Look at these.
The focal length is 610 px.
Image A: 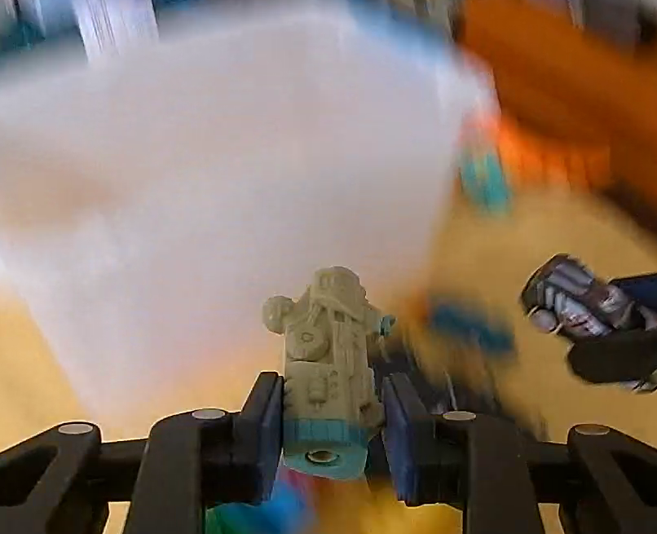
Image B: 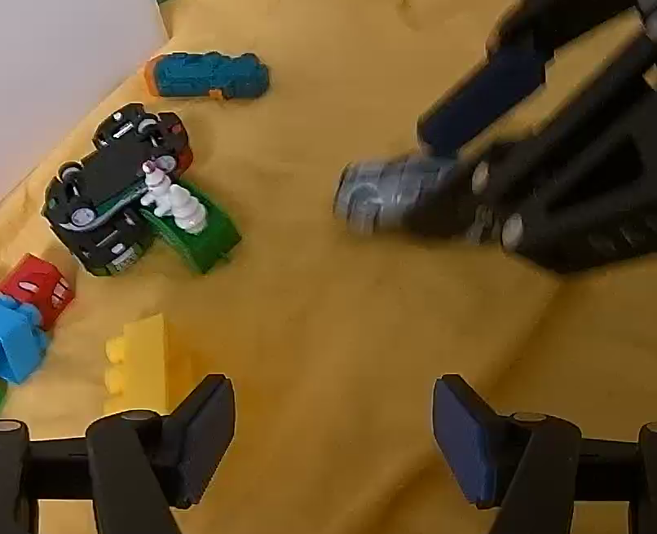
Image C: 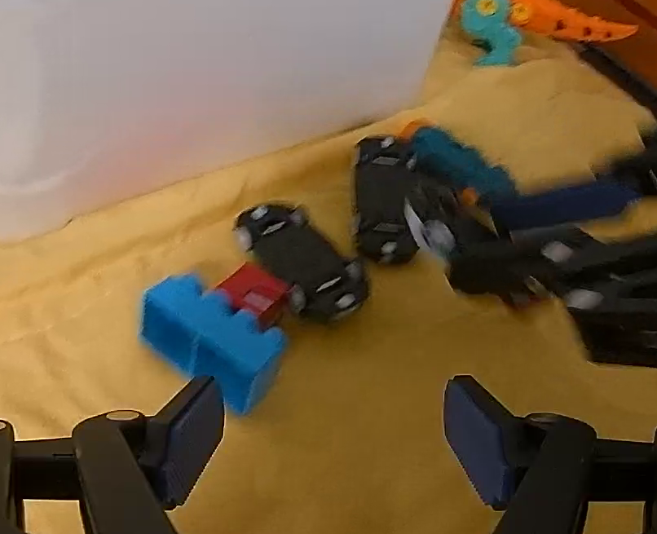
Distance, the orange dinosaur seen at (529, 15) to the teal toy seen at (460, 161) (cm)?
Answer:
Roughly 13.4 cm.
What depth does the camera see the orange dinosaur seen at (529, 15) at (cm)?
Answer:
Maybe 33.0 cm.
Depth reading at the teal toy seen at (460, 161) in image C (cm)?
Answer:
The depth is 27.1 cm.
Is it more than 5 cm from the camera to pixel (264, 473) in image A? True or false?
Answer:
True
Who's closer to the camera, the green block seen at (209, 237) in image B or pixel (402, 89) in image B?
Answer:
I'd say the green block seen at (209, 237) in image B.
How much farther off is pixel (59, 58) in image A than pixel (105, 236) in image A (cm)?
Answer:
I'd say 11.1 cm.
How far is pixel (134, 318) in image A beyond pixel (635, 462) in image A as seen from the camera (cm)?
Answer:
About 17.2 cm further away.
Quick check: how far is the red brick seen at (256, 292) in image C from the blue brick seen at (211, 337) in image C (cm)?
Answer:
My estimate is 2.8 cm.
